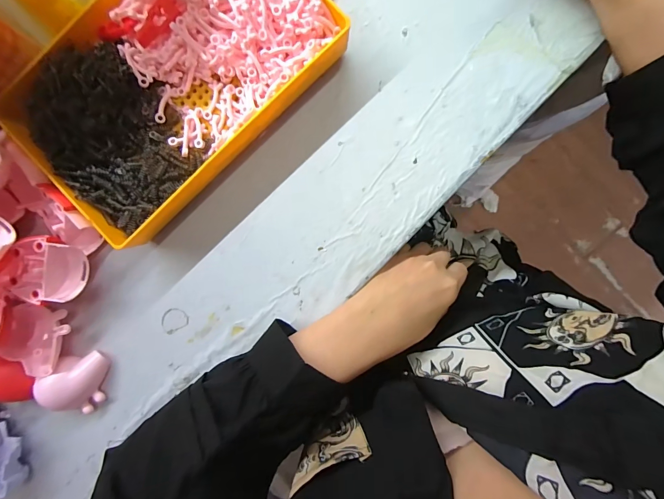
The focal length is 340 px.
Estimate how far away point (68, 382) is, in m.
0.282
